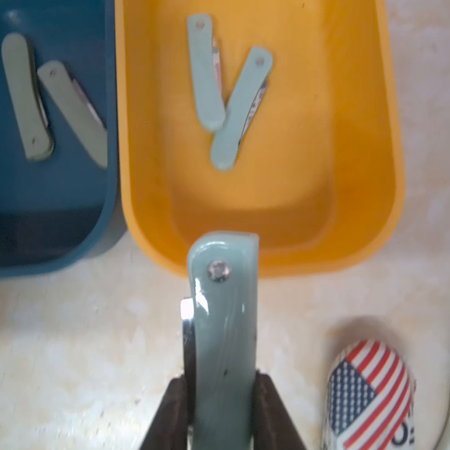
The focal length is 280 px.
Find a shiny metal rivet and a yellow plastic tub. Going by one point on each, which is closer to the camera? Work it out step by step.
Shiny metal rivet: pixel (219, 271), depth ≈ 8.4 cm
Yellow plastic tub: pixel (312, 189), depth ≈ 22.5 cm
Depths: 8.4 < 22.5
Answer: shiny metal rivet
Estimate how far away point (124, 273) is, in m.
0.23
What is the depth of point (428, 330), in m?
0.22
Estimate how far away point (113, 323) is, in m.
0.22
